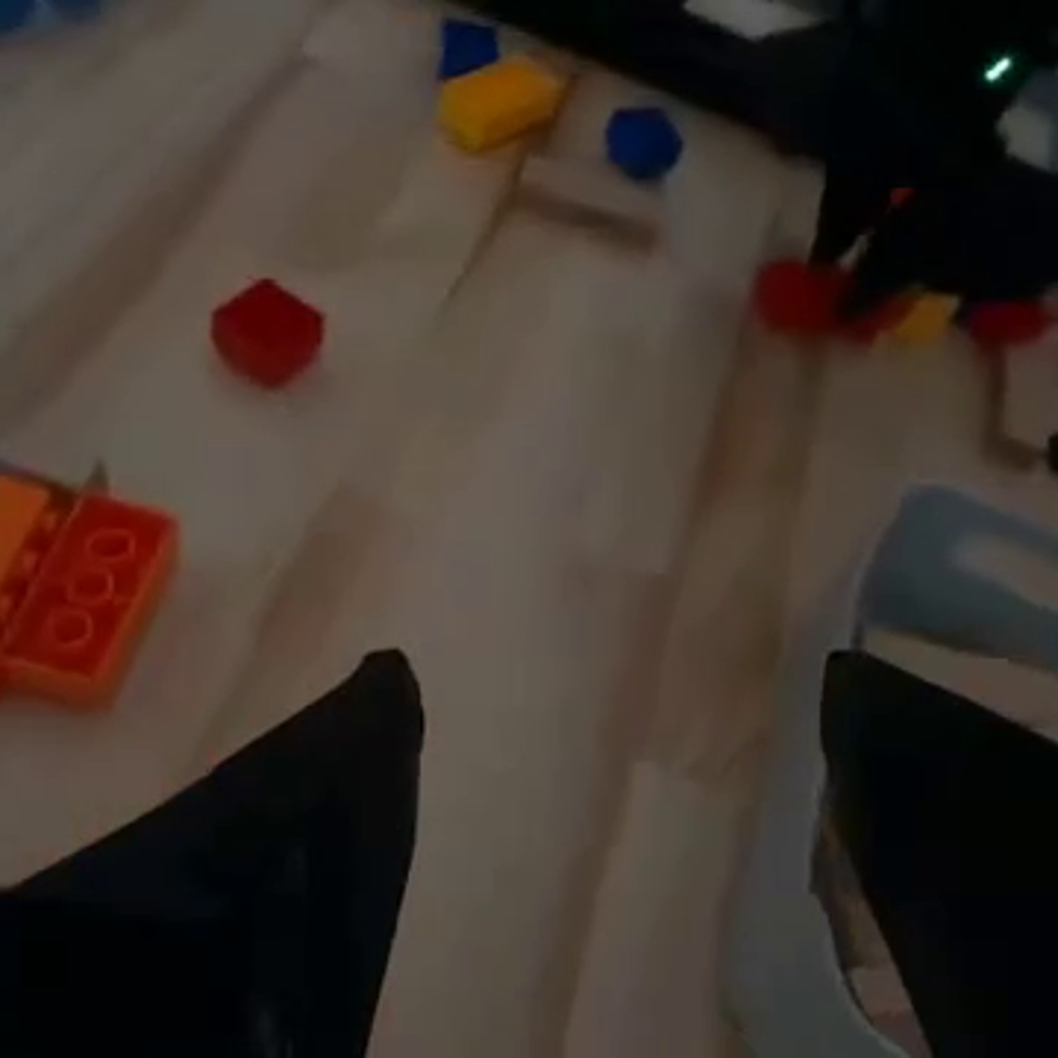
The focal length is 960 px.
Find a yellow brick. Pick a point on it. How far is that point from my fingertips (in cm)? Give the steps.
Where the fingertips would meet: at (632, 703), depth: about 11.0 cm
Yellow brick: at (501, 101), depth: about 50.5 cm
Forward = object depth - fingertip depth = 50.5 - 11.0 = 39.5 cm
Right of the fingertips: about -3.3 cm
Down from the fingertips: about -25.1 cm
Straight-line distance = sqrt(forward^2 + right^2 + down^2) = sqrt(39.5^2 + (-3.3)^2 + (-25.1)^2) = 46.9 cm
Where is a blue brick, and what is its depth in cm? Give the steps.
Position in the image: (639, 133)
Opposite edges: (606, 144), (680, 144)
Span in the image = 680 - 606 = 74 px
True span: about 4.0 cm
Depth = focal length * true span / span in the image = 960 * 4.0 / 74 = 51.9 cm
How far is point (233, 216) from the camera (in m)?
0.433
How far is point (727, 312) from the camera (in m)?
0.488
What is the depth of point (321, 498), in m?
0.364
